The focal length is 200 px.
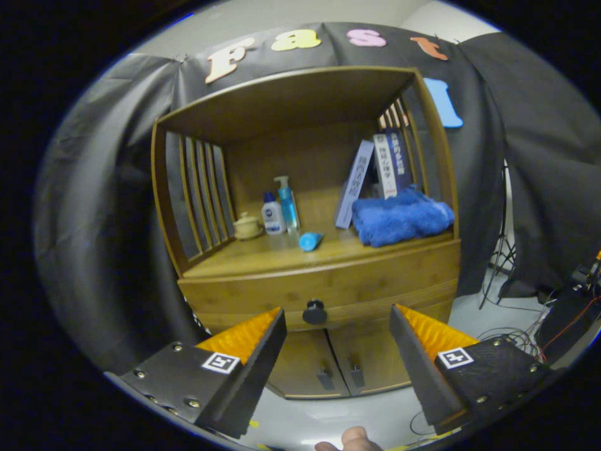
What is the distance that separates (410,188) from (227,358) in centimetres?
50.0

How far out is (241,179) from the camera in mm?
693

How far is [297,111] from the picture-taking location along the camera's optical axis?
1.606 feet

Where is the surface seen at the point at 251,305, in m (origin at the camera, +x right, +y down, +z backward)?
(-0.098, 0.168, -0.349)

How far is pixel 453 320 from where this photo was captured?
0.77 metres

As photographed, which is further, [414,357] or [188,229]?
[188,229]

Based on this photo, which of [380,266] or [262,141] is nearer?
[380,266]

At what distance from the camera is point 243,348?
0.09 metres

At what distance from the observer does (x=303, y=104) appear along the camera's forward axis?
44.4cm

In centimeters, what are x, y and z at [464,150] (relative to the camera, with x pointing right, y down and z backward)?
(65.3, -37.6, -59.3)

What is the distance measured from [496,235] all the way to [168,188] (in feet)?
4.48

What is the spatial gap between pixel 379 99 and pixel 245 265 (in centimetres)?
56.3

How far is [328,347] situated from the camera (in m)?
0.37

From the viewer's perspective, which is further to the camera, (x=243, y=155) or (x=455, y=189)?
(x=243, y=155)

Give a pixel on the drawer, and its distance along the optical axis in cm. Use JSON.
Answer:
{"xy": [320, 285], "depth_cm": 32.5}

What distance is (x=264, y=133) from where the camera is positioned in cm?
63.1

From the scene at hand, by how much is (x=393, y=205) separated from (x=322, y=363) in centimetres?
45.9

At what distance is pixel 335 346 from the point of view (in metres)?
0.36
